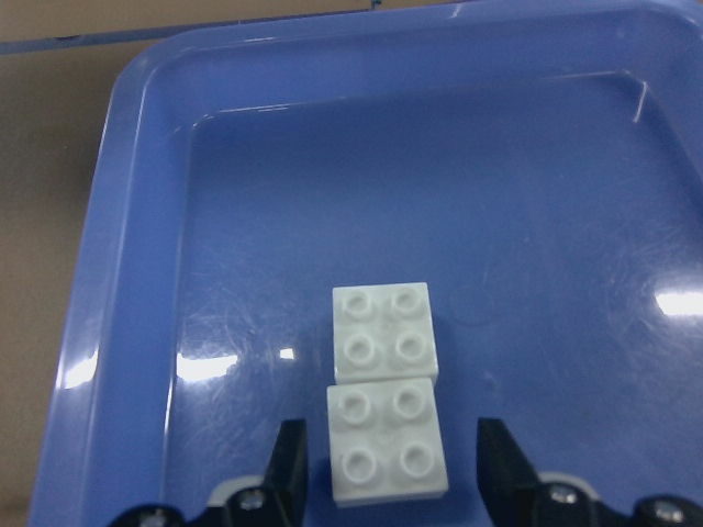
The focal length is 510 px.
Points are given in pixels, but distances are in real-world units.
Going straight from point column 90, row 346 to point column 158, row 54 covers 0.137 metres.
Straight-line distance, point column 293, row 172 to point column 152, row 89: 0.070 metres.
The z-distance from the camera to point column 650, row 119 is 0.234 metres.
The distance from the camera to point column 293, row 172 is 0.227 metres.
